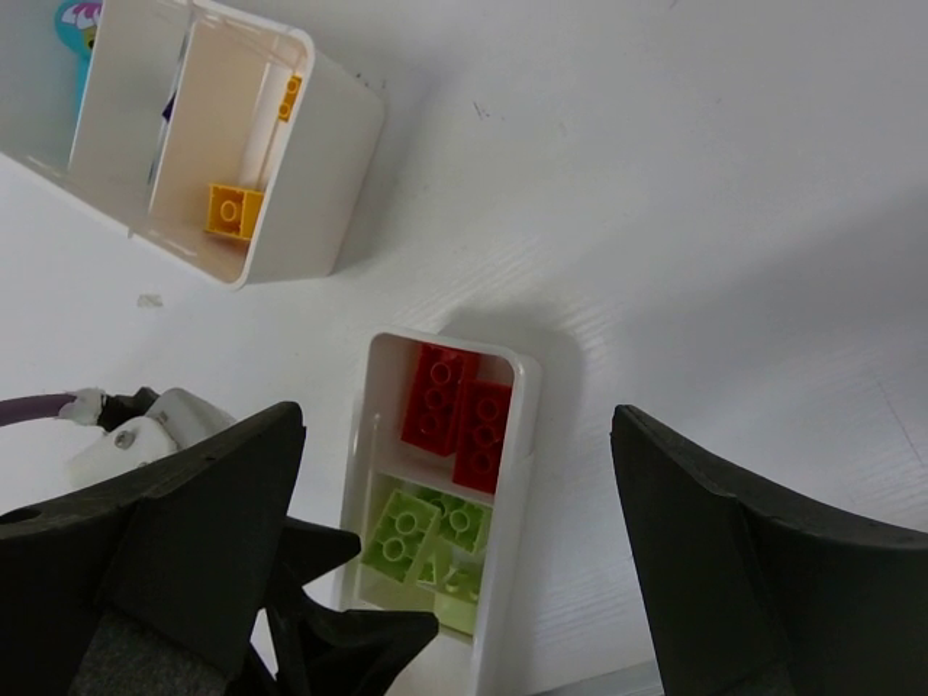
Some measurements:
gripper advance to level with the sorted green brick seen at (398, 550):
4.7 cm
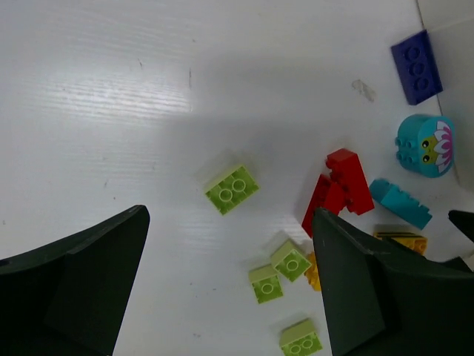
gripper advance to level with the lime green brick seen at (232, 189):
9.3 cm
